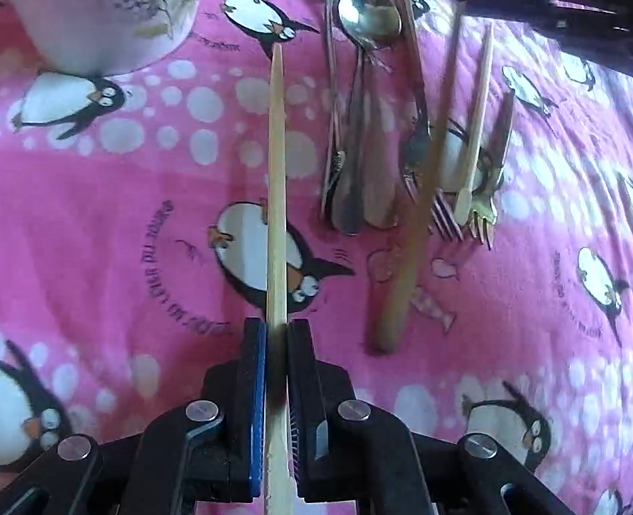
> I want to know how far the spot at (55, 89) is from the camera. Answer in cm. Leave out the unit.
14.5
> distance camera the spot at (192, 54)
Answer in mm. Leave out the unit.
176
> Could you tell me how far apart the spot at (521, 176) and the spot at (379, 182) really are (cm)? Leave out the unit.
9.5
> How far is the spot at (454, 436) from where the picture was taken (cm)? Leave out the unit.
14.1
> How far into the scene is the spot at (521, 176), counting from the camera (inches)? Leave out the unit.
8.2
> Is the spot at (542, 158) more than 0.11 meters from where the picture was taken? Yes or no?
Yes.
